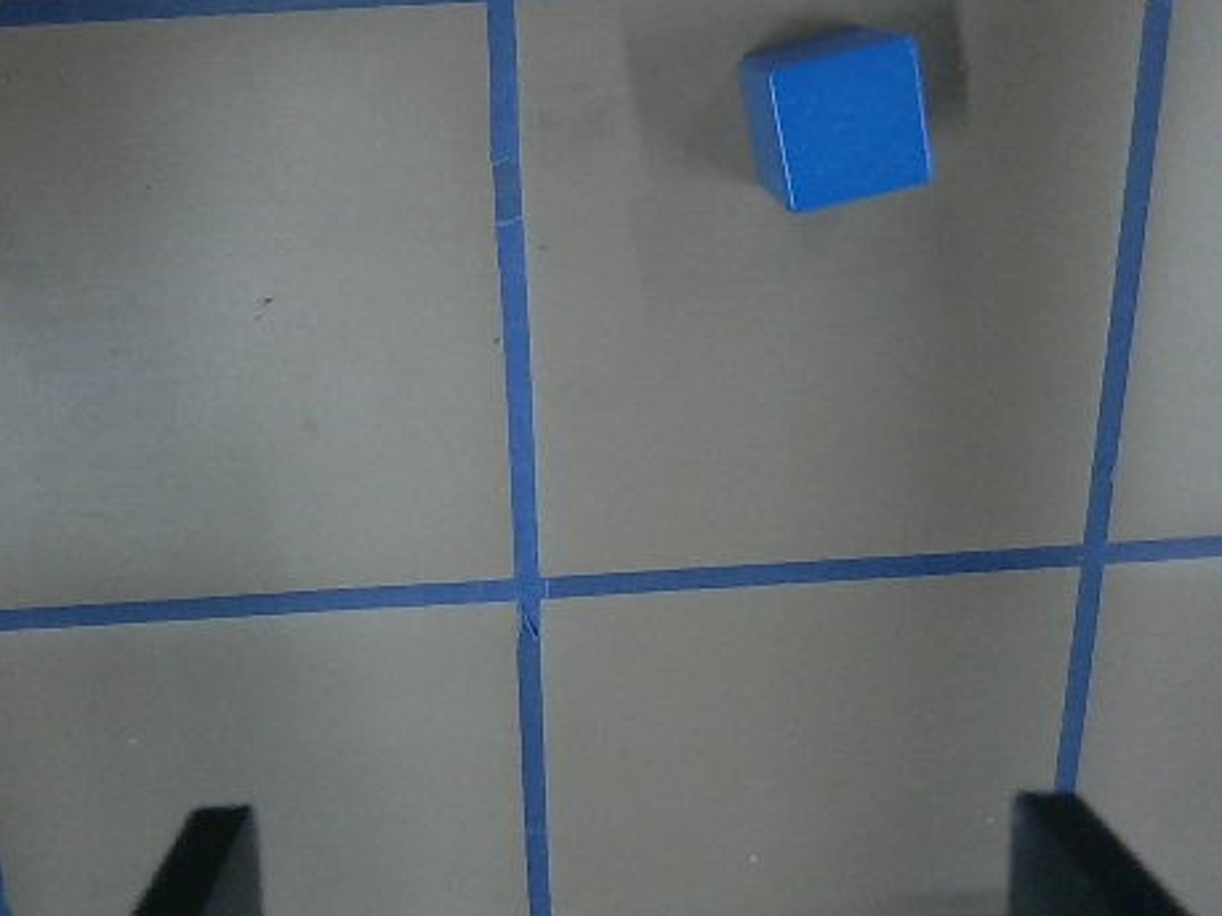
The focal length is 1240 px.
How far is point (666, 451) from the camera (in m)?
0.495
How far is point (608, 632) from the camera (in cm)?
52.1
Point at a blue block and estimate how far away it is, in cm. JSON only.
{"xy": [834, 99], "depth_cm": 40.3}
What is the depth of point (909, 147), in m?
0.409
